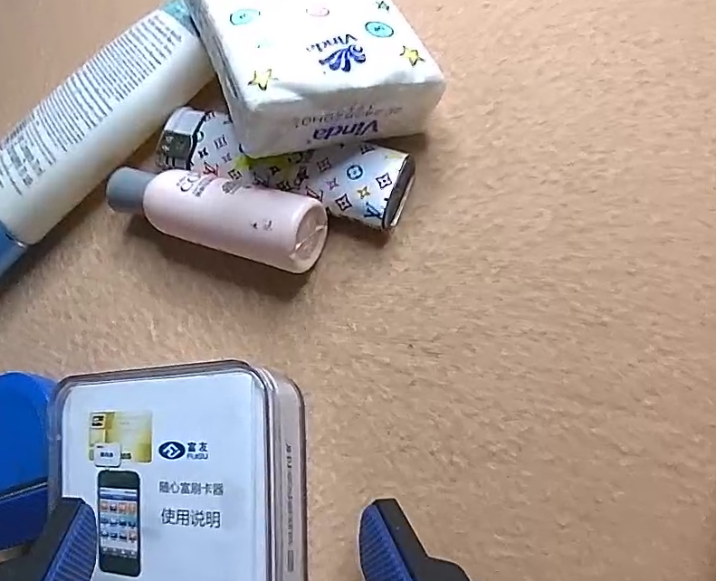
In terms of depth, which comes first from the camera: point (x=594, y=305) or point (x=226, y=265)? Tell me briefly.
Point (x=594, y=305) is nearer.

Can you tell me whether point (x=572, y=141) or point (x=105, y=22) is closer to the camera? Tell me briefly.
Closer: point (x=572, y=141)

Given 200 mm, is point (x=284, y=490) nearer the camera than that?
yes

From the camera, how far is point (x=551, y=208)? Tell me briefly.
About 142 mm from the camera.

